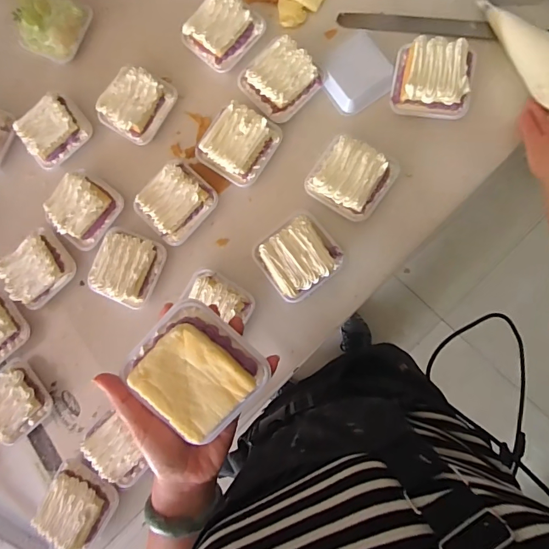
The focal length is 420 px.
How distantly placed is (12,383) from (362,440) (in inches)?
19.71

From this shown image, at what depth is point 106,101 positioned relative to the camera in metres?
0.580

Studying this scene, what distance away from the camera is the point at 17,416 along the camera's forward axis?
1.854 ft

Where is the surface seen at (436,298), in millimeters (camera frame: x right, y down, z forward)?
(596, 88, 1567)

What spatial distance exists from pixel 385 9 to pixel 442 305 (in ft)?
3.839

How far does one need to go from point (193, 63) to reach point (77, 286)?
15.11 inches

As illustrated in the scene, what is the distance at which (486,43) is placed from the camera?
1.860ft

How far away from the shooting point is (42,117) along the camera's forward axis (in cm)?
59.9

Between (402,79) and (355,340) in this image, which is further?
(355,340)

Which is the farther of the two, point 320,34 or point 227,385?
point 320,34

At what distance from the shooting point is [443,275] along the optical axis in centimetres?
154.3

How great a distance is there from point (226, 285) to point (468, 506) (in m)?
0.377

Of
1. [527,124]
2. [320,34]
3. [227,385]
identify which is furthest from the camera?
[320,34]

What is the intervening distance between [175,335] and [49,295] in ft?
1.260

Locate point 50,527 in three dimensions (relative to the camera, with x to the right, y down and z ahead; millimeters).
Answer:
(-293, 331, 547)

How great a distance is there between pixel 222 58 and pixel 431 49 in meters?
0.280

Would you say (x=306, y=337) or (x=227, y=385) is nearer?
(x=227, y=385)

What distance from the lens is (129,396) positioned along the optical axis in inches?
13.35

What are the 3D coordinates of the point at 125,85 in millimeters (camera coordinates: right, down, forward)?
(-211, -267, 582)

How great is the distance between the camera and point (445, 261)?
1531 millimetres

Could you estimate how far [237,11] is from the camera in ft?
1.879

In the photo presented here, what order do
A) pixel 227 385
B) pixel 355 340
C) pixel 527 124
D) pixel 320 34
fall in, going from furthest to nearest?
1. pixel 355 340
2. pixel 320 34
3. pixel 527 124
4. pixel 227 385

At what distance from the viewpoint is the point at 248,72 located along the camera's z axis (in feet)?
1.844
